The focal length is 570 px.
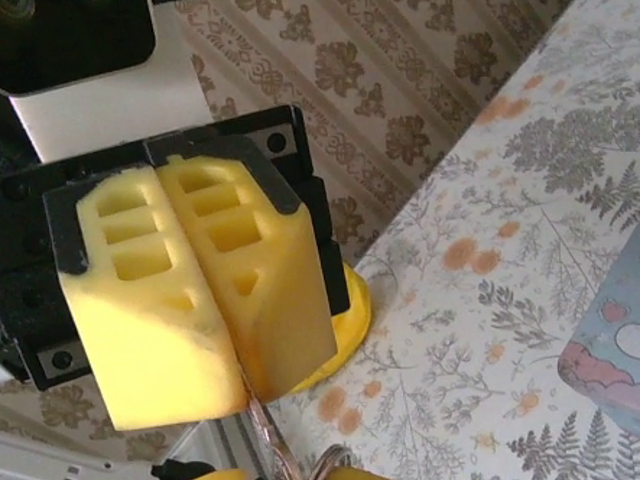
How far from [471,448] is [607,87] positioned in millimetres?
382

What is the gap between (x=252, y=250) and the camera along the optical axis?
10.5 centimetres

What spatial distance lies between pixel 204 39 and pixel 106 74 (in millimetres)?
560

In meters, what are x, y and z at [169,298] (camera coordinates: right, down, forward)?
(-0.026, 0.010, 0.094)

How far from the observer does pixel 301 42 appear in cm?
70.6

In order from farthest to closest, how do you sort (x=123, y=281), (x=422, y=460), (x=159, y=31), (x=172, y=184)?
(x=422, y=460), (x=159, y=31), (x=172, y=184), (x=123, y=281)

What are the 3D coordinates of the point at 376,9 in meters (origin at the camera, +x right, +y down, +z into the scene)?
(0.069, -0.286, 0.729)

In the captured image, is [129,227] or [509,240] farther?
[509,240]

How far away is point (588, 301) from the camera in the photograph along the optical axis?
445 mm

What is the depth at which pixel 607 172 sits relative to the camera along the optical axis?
0.515 meters

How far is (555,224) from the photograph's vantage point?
51.8 centimetres

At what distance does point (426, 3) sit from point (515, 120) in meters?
0.206

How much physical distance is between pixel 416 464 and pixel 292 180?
0.357 m

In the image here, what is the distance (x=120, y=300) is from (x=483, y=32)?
79.2 cm

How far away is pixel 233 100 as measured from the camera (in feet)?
2.277

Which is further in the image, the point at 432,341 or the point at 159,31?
the point at 432,341

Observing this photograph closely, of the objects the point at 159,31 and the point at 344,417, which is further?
the point at 344,417

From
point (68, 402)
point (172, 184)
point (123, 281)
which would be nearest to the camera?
point (123, 281)

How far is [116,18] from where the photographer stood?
0.138m

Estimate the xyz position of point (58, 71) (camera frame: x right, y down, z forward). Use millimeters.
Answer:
(-65, -42, 138)

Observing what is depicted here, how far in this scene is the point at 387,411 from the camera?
52.2 cm

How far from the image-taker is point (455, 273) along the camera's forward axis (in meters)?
0.572

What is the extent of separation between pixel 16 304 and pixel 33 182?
0.034 meters
